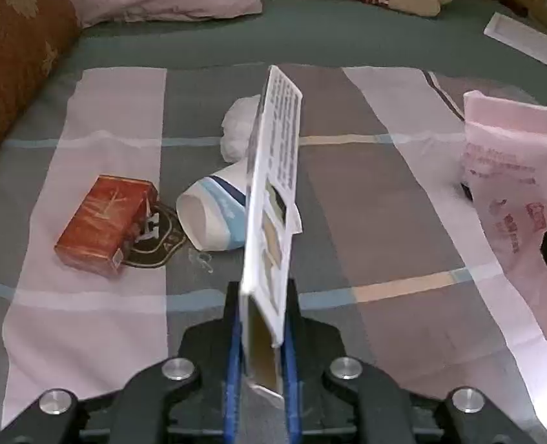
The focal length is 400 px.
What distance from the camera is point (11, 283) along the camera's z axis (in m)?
0.277

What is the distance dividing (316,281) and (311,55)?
1.465ft

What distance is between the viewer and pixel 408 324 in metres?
0.300

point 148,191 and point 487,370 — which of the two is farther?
point 148,191

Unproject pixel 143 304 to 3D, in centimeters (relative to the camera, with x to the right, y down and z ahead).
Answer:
(-9.8, 6.4, 28.7)

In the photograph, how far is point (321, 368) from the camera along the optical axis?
0.081 meters

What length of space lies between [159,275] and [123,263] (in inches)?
1.32

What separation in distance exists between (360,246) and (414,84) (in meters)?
0.372

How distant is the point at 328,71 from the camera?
23.05 inches

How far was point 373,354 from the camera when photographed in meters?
0.279

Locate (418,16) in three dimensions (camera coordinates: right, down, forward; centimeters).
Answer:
(38.9, -53.4, 89.6)

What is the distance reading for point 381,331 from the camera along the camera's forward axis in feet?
0.965

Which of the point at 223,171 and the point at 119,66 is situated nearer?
the point at 223,171

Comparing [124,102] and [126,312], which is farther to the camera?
[124,102]

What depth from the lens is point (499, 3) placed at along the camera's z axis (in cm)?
129.0

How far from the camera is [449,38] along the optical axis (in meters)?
0.810

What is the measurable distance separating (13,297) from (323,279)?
0.846ft

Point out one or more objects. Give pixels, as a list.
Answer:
- flat carton (276,193)
